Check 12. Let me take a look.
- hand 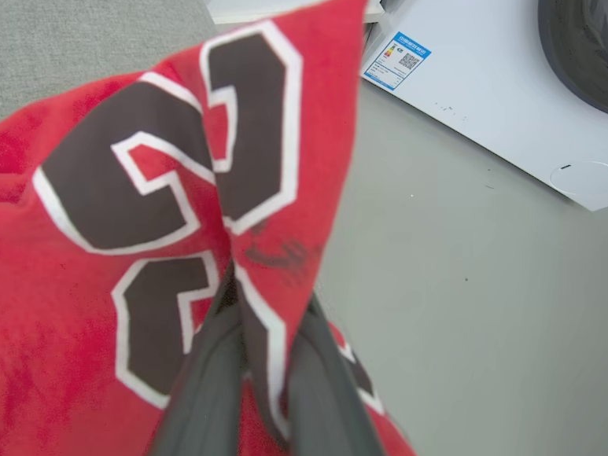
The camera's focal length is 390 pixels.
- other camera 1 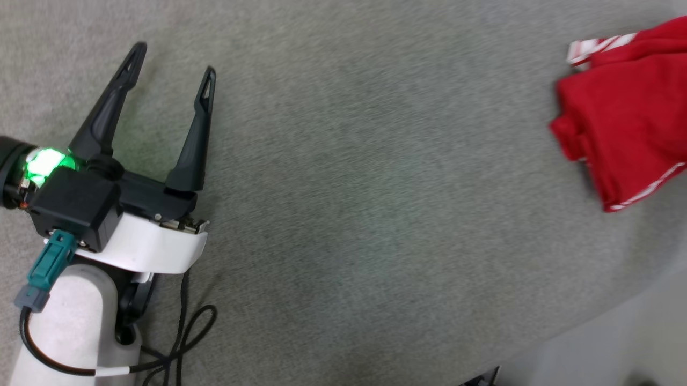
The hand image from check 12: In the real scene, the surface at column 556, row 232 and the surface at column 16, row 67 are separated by 1051 millimeters, point to point.
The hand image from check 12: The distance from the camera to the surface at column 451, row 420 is 643 millimeters.
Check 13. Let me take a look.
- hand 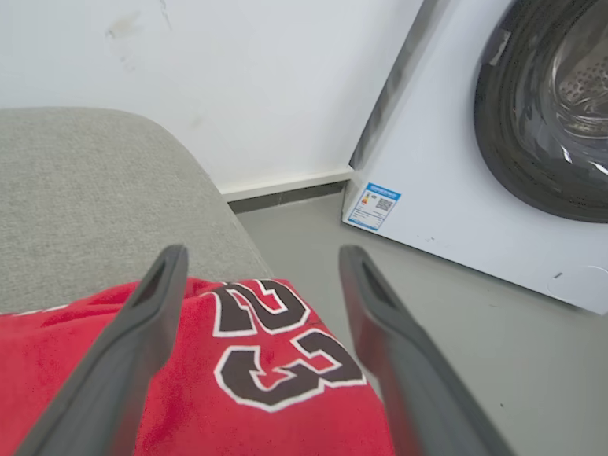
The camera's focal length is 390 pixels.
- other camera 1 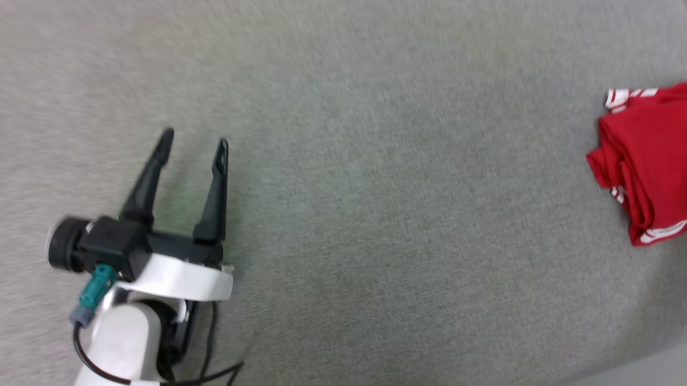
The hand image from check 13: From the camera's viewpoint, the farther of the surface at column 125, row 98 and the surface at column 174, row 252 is the surface at column 125, row 98.
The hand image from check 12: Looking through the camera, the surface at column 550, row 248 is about 911 millimeters away.
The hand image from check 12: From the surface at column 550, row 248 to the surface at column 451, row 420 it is 488 millimeters.
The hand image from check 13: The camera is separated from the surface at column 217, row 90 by 584 millimeters.
